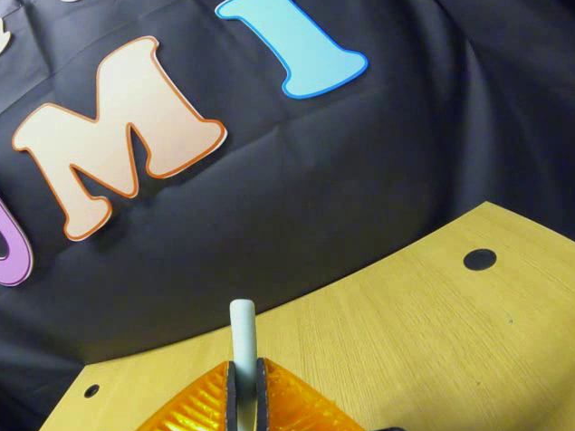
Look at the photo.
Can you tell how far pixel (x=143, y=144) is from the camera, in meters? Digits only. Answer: 0.422
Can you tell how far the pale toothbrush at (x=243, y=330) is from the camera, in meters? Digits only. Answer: 0.130
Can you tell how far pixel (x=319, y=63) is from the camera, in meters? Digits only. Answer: 0.447
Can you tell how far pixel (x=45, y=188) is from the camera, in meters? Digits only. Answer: 0.396
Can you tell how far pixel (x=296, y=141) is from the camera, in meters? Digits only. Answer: 0.466
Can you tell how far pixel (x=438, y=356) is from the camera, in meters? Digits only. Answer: 0.274
